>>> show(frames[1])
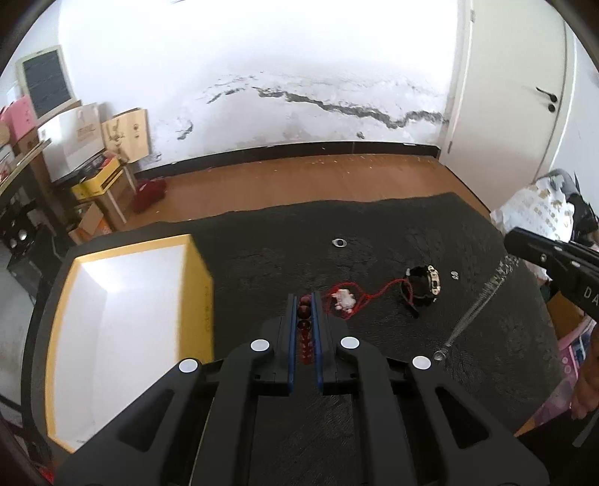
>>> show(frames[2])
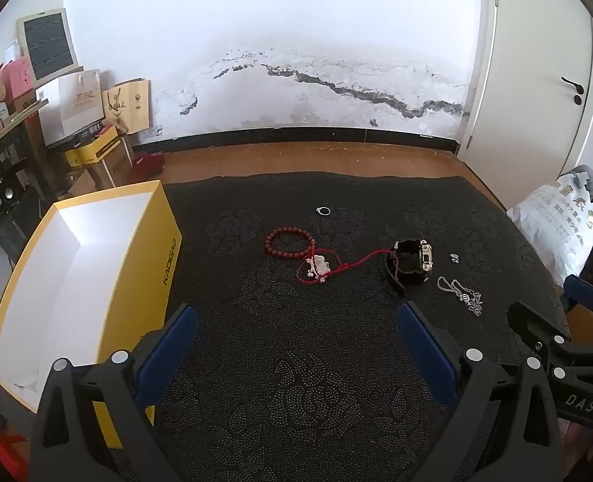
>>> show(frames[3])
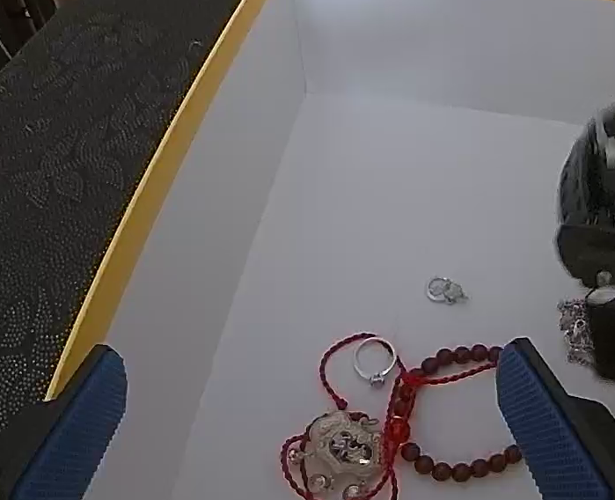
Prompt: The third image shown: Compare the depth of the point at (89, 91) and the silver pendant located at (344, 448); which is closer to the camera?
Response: The silver pendant located at (344, 448)

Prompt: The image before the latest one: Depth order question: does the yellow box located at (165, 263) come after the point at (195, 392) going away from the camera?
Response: Yes

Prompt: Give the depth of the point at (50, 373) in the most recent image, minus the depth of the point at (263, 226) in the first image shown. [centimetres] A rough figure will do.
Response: -21 centimeters

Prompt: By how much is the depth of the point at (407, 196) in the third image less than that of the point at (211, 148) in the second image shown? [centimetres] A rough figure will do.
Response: 124 centimeters

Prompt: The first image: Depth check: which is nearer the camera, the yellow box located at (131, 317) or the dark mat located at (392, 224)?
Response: The yellow box

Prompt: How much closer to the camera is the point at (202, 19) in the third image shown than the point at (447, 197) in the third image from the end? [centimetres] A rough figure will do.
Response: 14 centimeters

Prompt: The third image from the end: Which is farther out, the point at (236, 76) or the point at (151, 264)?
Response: The point at (236, 76)

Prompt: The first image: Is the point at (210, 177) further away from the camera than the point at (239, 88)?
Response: Yes

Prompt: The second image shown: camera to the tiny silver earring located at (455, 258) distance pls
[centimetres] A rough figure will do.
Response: ~33 centimeters

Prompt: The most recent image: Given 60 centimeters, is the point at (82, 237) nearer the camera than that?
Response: Yes

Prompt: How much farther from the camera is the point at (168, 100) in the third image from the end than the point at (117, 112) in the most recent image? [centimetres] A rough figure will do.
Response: 75 centimeters

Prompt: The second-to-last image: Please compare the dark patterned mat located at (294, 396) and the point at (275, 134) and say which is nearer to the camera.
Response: The dark patterned mat located at (294, 396)

